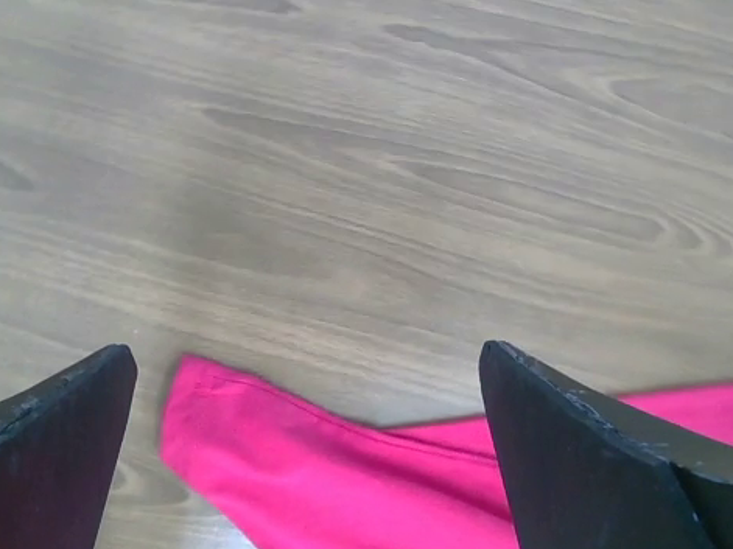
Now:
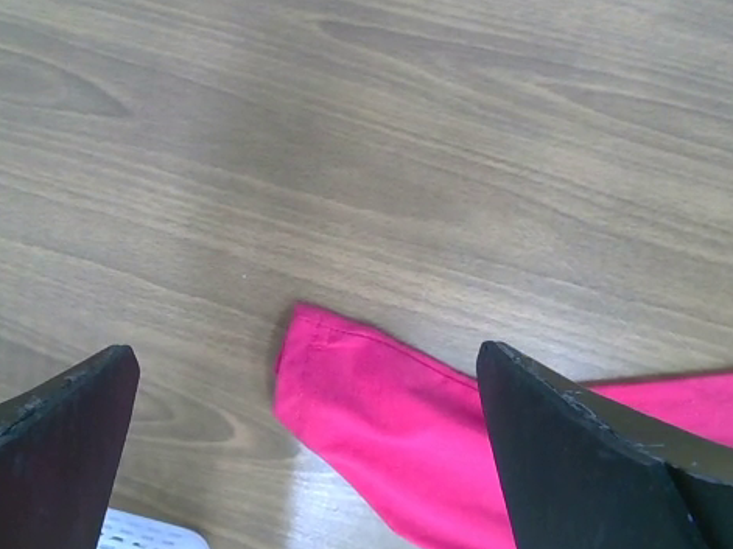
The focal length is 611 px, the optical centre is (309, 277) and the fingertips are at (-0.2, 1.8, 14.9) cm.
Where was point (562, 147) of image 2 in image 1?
[412, 213]
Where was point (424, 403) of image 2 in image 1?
[299, 443]
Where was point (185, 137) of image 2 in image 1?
[83, 208]
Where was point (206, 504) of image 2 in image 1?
out of view
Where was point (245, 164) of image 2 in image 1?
[136, 230]
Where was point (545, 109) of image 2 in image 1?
[395, 182]
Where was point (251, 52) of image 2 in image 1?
[143, 134]
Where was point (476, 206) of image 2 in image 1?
[341, 264]
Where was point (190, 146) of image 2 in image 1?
[87, 216]
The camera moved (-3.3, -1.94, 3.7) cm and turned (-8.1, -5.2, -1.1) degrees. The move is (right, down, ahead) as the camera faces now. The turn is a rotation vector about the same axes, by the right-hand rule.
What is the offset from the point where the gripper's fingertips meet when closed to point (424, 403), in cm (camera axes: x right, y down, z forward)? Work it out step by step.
In image 1: (299, 443)
Lens distortion: small
Corrected for the turn = (299, 443) rotated by (8.1, 5.2, 1.1) degrees = (352, 354)
Disparity in x = 352 - 424 = -72 px
Pixels from centre = 352 - 309 = 43 px
Depth = (focal length · move right - pixels from centre · move ahead) / disparity = (611 · (-3.3) - 43 · 3.7) / (-72) = (-2016.3 - 159.1) / (-72) = -2175.4 / (-72) = 30.2 cm
Right of the camera = (x - centre x) · depth / focal length = (424 - 309) · 30.2 / 611 = 5.7 cm
Down from the camera = (y - centre y) · depth / focal length = (403 - 277) · 30.2 / 611 = 6.2 cm
Offset = (right, down, depth) - fingertips = (5.7, 6.2, 30.2) - (-0.2, 1.8, 14.9) = (5.9, 4.4, 15.3) cm
Between the fingers? no
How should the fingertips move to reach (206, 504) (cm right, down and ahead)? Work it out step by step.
In image 1: out of view, so can't triangulate
Estimated depth ≈ 32.5 cm
Right of the camera = (x - centre x) · depth / focal length = (206 - 309) · 32.5 / 611 = -5.5 cm
Down from the camera = (y - centre y) · depth / focal length = (504 - 277) · 32.5 / 611 = 12.1 cm
Offset = (right, down, depth) - fingertips = (-5.5, 12.1, 32.5) - (-0.2, 1.8, 14.9) = (-5.3, 10.3, 17.6) cm
Between the fingers? no
